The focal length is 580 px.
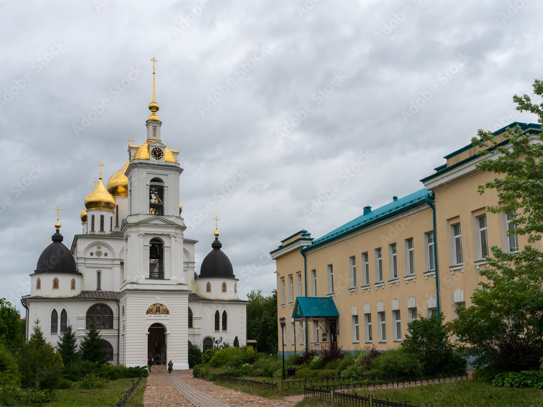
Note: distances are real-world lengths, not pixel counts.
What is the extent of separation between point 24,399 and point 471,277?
565 inches

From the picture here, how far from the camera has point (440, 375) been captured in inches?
723

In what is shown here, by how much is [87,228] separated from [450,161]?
48595 mm

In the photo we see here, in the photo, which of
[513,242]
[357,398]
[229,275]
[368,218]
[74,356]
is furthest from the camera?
[229,275]

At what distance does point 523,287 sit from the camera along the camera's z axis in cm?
1260

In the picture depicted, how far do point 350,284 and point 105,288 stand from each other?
37055 millimetres

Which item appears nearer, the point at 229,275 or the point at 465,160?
the point at 465,160

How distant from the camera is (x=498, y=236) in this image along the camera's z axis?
1861 centimetres

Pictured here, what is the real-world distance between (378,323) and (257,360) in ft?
29.2

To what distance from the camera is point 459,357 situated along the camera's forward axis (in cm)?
1862

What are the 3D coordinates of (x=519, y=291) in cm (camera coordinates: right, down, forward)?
(580, 207, 1365)

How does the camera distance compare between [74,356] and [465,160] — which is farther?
[74,356]

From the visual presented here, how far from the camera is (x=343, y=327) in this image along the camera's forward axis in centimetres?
2908

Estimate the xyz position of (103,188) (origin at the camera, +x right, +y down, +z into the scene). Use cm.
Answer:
(-1807, -164, 6260)

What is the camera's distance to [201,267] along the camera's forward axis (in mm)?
61403

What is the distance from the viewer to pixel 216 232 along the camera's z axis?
62.8 m

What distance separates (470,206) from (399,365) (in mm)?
5868

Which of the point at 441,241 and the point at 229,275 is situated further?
the point at 229,275

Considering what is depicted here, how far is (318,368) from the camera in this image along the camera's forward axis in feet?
82.3

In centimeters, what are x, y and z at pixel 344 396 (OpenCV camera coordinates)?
(179, 478, 1438)

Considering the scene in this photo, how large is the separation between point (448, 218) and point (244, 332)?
136 feet

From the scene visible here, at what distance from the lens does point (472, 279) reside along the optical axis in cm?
1955

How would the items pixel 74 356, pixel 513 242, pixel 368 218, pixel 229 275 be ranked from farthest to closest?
1. pixel 229 275
2. pixel 74 356
3. pixel 368 218
4. pixel 513 242
